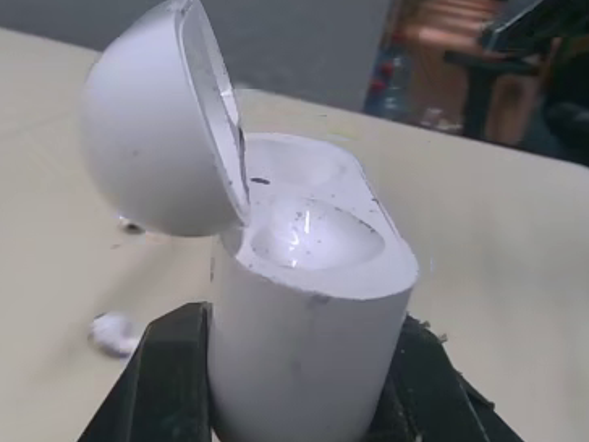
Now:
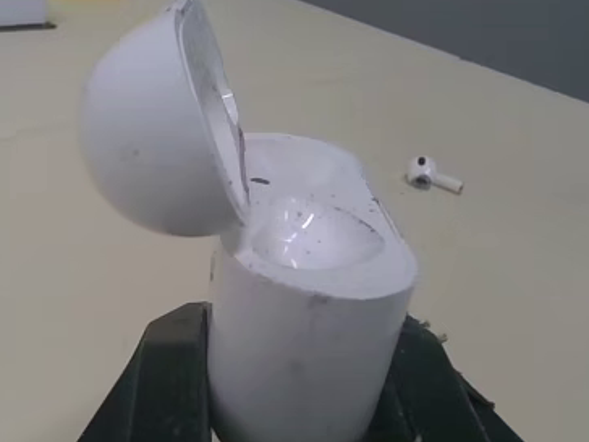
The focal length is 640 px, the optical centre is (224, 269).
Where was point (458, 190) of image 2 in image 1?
hidden
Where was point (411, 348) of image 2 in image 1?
on the gripper
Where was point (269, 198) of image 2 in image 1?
moved
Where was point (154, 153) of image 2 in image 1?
moved
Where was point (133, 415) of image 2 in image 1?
on the gripper
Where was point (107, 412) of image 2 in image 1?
on the gripper
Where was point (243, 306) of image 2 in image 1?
moved
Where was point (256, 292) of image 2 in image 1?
moved
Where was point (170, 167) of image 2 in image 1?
moved
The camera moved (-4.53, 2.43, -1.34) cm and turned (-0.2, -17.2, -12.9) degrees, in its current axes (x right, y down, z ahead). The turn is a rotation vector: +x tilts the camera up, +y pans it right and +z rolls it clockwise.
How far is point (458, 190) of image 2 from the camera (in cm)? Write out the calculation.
Same point in image 1: hidden, so can't triangulate
Estimated depth ≈ 33.4 cm
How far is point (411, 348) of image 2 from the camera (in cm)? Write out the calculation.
Same point in image 1: it moves with the camera, so can't triangulate
Estimated depth ≈ 7.5 cm
